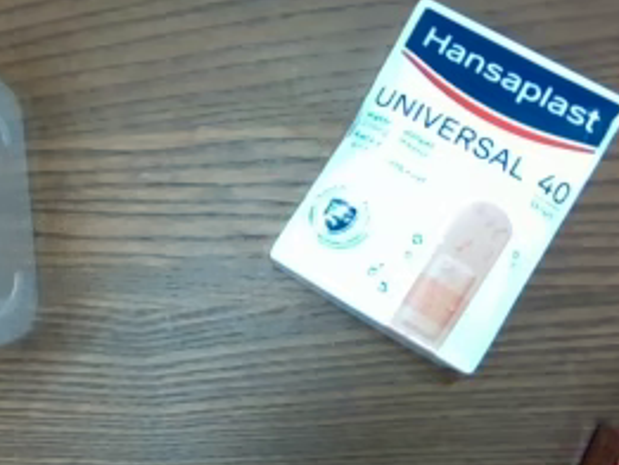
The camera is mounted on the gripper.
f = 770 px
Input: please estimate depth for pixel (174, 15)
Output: 31.9 cm.
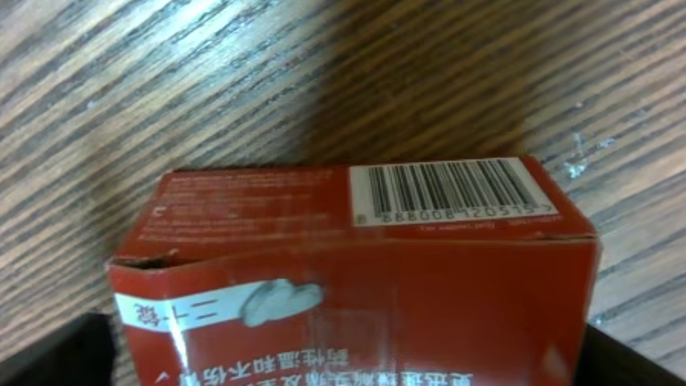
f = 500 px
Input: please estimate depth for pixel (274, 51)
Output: 8.8 cm.
